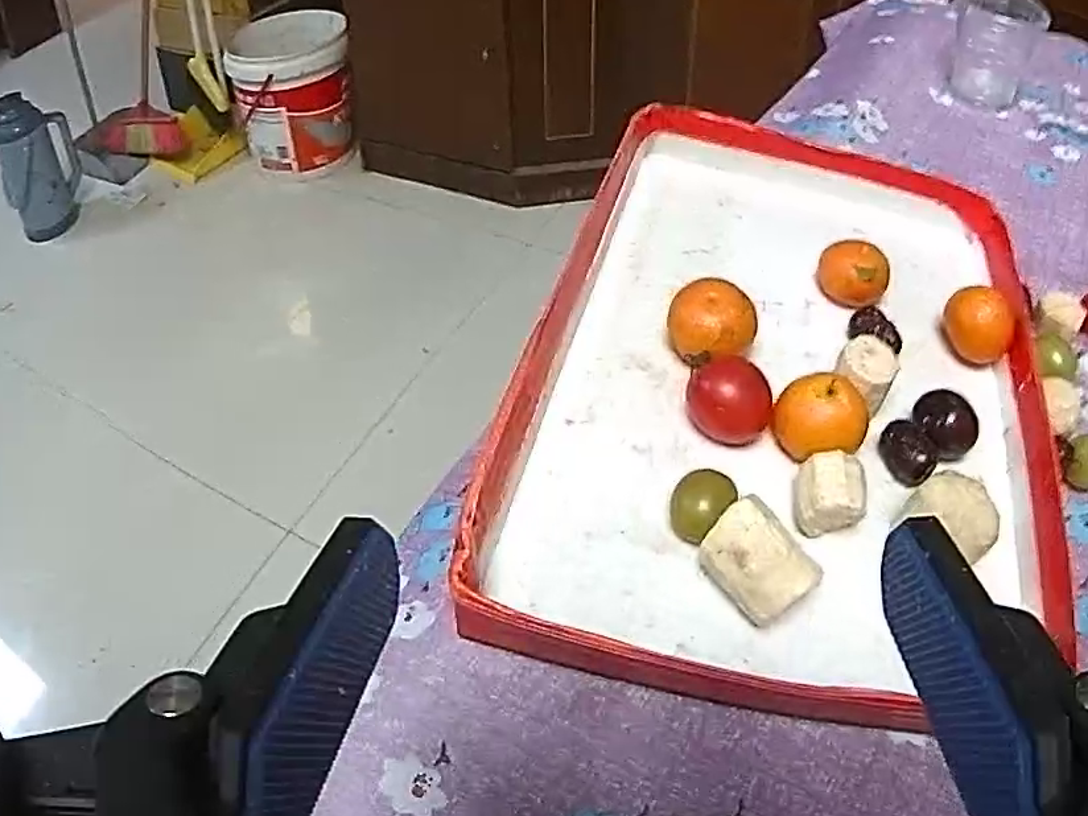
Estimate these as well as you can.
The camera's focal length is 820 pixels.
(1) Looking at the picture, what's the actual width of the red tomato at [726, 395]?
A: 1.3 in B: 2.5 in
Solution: A
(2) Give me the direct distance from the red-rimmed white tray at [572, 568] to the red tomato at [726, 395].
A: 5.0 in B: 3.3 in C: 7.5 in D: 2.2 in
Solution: B
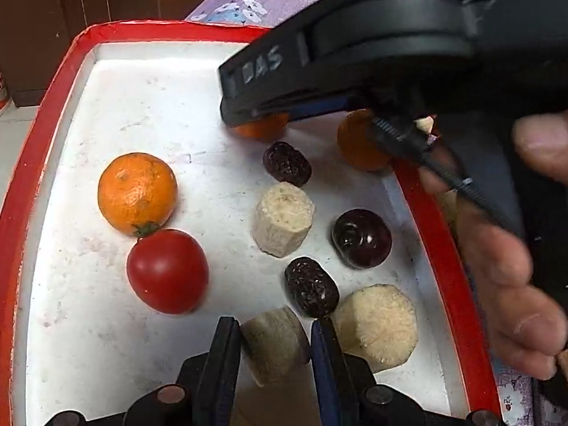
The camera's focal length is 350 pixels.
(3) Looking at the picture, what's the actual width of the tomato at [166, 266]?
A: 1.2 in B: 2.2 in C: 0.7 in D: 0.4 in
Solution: A
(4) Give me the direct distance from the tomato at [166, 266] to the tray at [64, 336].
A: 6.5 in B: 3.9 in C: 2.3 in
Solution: C
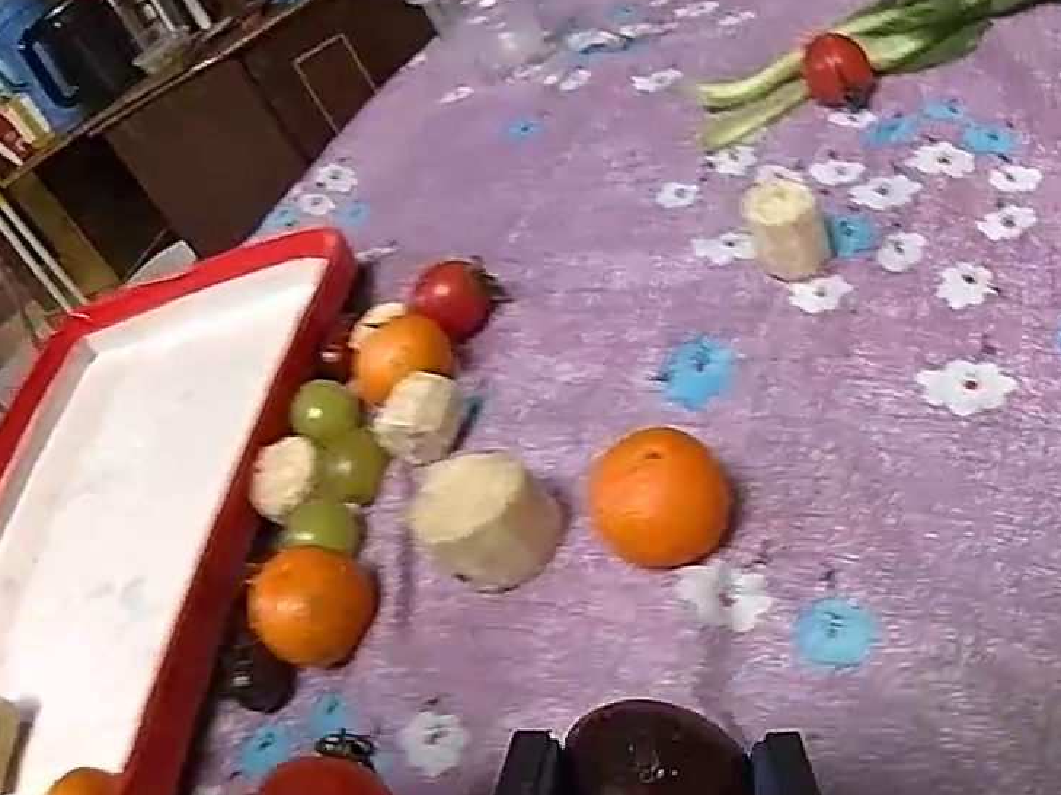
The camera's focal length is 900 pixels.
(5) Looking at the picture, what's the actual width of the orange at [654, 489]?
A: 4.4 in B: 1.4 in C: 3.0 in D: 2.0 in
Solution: B
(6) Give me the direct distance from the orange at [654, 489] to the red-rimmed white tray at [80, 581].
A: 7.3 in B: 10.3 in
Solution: B
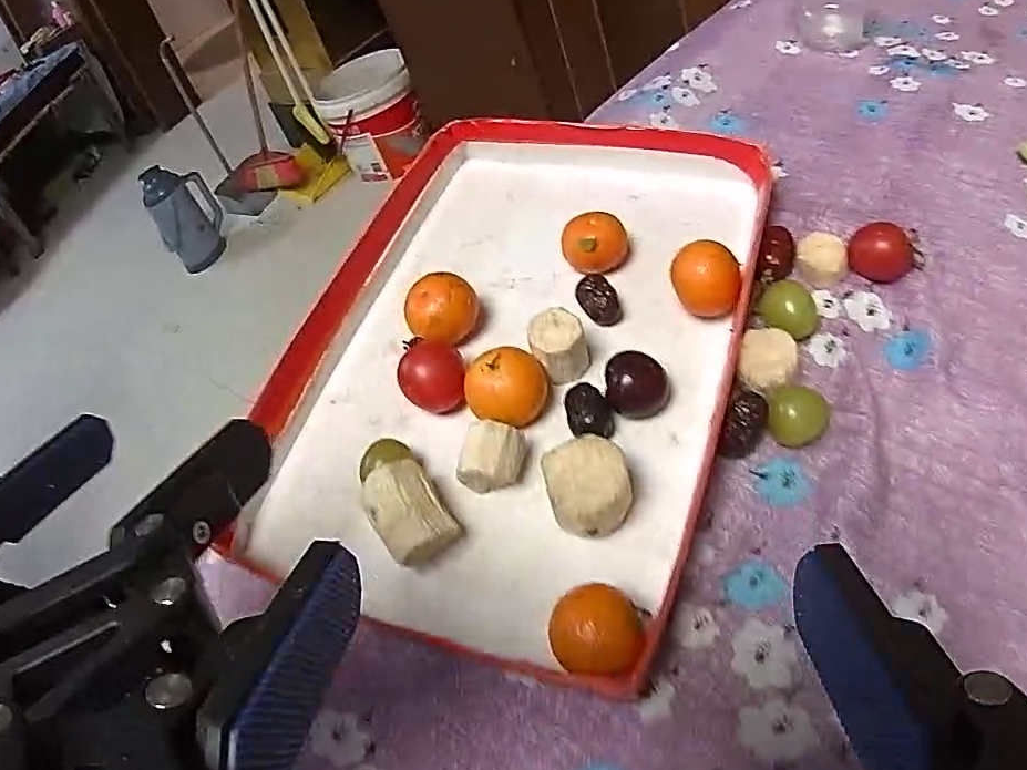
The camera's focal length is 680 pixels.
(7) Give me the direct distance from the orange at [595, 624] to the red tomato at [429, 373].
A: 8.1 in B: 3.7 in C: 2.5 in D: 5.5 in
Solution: D
